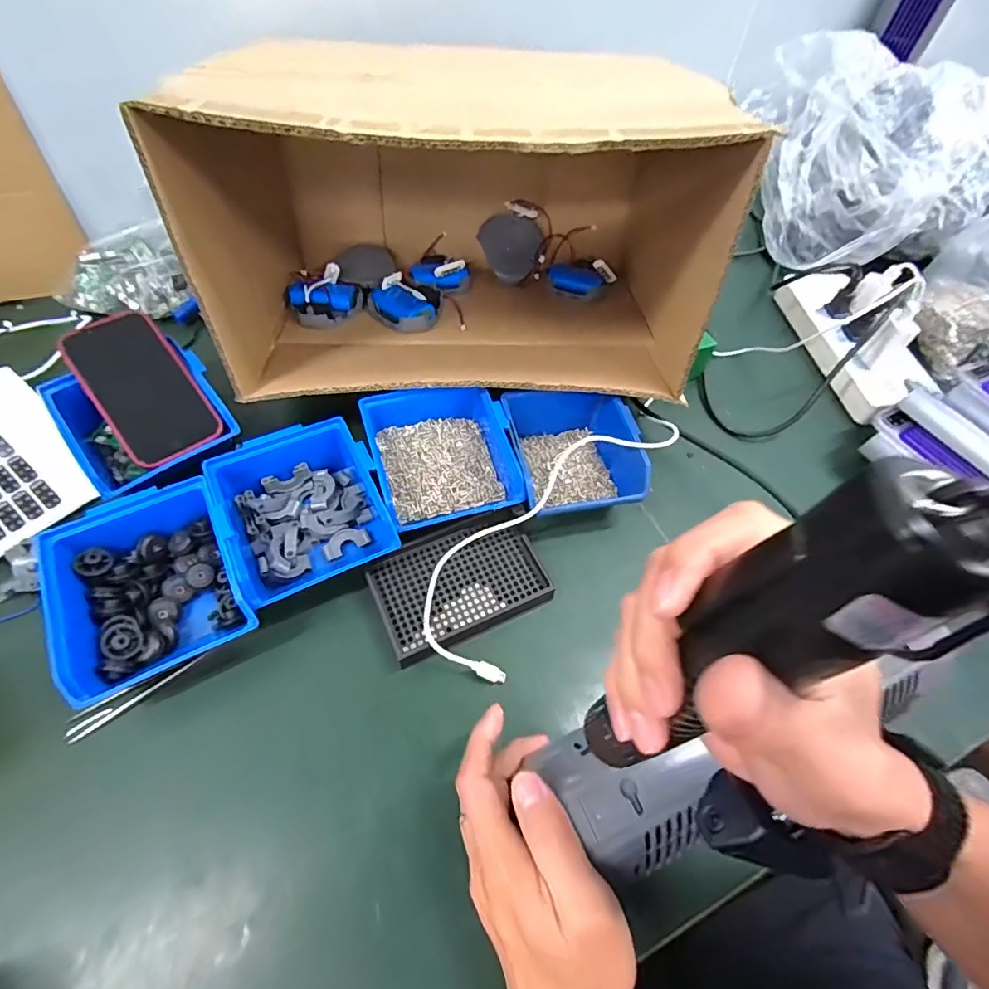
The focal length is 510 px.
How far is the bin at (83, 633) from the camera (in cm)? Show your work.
Edges: (44, 630), (231, 553)
Actual span ≈ 15.2 cm
Span in the image = √((231 - 44)² + (630 - 553)²) = 202 px
Depth = focal length · actual span / span in the image = 510 · 15.2 / 202 = 38.4 cm
